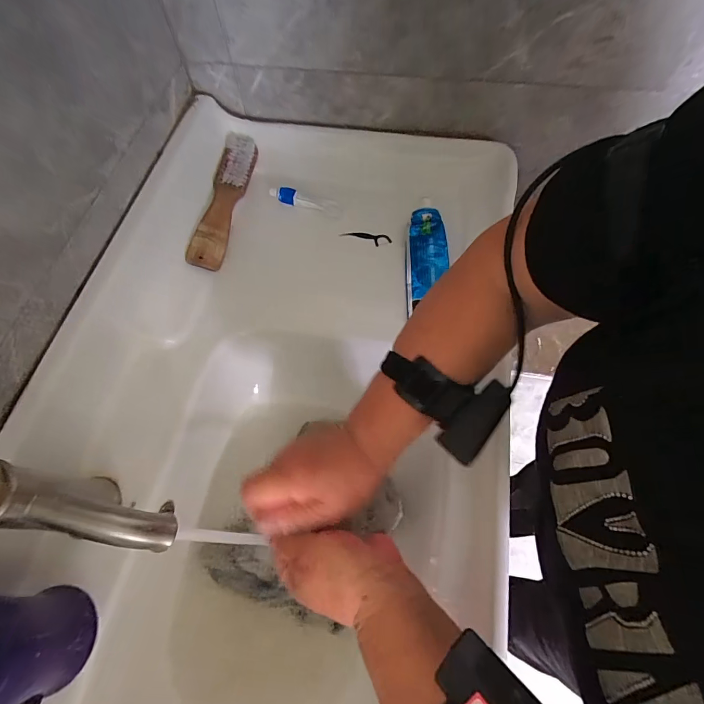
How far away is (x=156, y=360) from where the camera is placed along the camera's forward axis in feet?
1.48

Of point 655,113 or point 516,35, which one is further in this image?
point 655,113

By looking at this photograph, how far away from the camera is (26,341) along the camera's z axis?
356 millimetres

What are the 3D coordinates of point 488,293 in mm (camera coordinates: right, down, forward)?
(101, -43, 285)

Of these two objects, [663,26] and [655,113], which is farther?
[655,113]

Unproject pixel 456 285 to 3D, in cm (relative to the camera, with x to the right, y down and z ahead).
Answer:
(8.3, -5.3, 30.5)

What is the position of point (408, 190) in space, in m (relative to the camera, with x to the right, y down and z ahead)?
(0.077, -0.220, 0.524)

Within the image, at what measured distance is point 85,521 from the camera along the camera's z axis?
290 mm

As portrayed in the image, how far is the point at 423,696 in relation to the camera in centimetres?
22.0

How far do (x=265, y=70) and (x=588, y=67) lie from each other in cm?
39.2

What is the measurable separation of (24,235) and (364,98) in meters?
0.42

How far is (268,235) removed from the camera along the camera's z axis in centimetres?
53.8

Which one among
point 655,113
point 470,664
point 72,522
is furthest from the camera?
point 655,113

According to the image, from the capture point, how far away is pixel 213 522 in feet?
1.51

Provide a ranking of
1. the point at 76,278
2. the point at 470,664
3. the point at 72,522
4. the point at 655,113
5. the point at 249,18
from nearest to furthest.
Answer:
the point at 470,664, the point at 72,522, the point at 76,278, the point at 249,18, the point at 655,113

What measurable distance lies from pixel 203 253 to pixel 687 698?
0.54 metres

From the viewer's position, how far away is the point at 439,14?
0.42 metres

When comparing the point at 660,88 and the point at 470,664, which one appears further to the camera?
the point at 660,88

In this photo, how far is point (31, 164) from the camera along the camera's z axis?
330 millimetres

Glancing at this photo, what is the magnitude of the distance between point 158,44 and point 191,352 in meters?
0.36

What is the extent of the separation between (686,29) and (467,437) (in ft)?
1.64

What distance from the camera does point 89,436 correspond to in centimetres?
41.9

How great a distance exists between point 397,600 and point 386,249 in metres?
0.41
